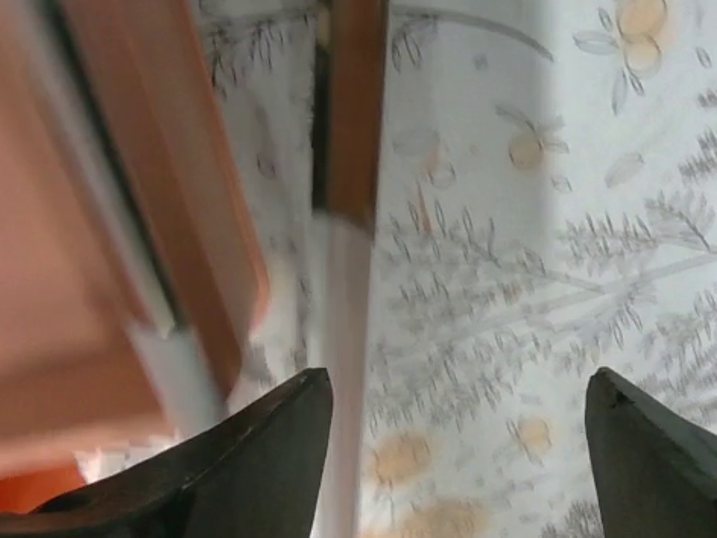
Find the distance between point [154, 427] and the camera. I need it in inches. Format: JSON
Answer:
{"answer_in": 5.9}
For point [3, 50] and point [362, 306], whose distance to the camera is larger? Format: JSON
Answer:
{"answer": "point [362, 306]"}
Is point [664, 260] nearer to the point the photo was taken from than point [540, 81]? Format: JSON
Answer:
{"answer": false}
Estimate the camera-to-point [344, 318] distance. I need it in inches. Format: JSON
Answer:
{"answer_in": 7.3}
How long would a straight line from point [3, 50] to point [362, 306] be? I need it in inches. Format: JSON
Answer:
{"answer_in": 3.8}
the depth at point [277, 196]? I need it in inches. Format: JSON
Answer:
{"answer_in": 6.6}
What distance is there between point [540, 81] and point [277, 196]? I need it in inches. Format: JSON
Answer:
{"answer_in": 2.8}
